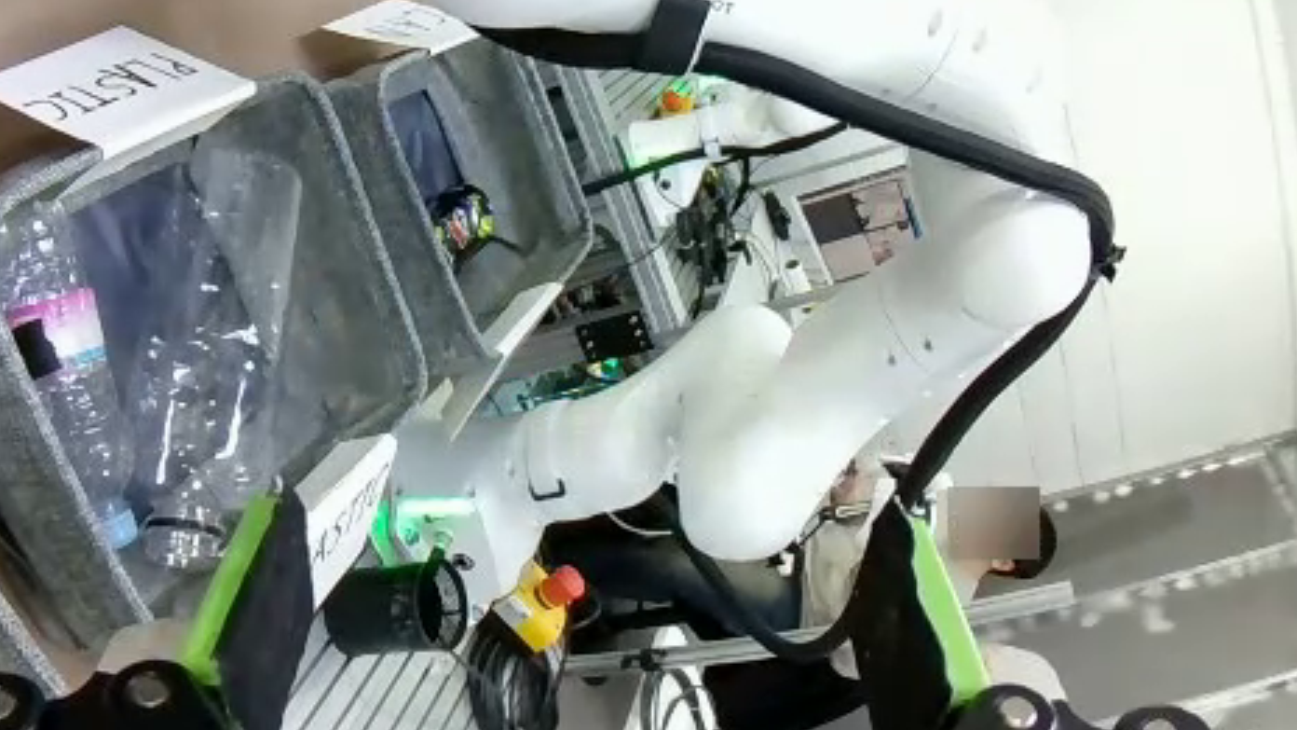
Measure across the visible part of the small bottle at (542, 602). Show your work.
Physical size ≈ 9.3 cm
Endpoints: (518, 632), (572, 567)
Size in the image = √((572 − 518)² + (632 − 567)²) = 85 px
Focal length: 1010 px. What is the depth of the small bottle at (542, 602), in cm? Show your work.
Depth = focal length × physical size ÷ size in the image = 1010 × 9.3 ÷ 85 = 110.5 cm
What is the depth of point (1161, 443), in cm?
339.8
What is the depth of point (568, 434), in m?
0.902
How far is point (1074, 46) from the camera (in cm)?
300.2
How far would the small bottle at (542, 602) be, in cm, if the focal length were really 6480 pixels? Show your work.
Depth = focal length × physical size ÷ size in the image = 6480 × 9.3 ÷ 85 = 709.0 cm
